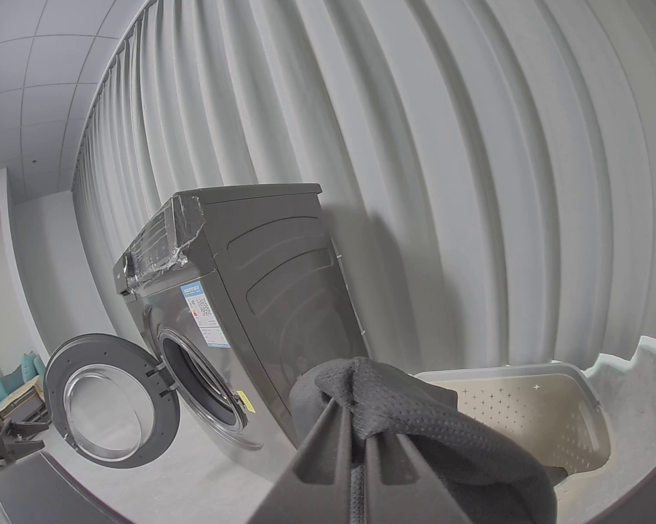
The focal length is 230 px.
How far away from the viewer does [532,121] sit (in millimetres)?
424

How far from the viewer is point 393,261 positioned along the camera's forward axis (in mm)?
733

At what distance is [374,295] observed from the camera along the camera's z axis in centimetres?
80.5

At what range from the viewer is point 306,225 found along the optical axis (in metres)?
0.548

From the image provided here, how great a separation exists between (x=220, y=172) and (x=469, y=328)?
1169 millimetres

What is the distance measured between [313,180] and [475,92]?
563 mm

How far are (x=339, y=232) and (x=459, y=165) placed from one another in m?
0.422

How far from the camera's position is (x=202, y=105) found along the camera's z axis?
3.098 ft

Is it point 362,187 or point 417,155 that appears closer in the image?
point 417,155

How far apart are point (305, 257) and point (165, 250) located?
28.5 cm

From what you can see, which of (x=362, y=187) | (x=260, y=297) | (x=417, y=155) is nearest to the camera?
(x=260, y=297)

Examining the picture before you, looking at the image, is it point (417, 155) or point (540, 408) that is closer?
point (540, 408)

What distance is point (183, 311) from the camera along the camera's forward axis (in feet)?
1.202

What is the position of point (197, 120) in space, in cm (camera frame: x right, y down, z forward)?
(-64.6, -68.9, 95.4)

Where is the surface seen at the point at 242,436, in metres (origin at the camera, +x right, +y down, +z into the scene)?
(-0.233, 0.446, 0.485)

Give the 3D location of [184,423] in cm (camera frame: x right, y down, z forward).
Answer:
(-81.7, 87.1, 98.9)

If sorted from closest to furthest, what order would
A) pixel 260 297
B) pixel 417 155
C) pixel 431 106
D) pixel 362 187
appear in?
pixel 260 297 < pixel 431 106 < pixel 417 155 < pixel 362 187

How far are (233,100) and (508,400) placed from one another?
142.3 centimetres

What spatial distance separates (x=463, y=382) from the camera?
416mm

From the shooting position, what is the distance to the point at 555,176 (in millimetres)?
457

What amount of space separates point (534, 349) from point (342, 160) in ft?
3.074

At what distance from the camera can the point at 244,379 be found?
1.121 ft

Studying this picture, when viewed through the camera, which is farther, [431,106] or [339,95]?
[339,95]
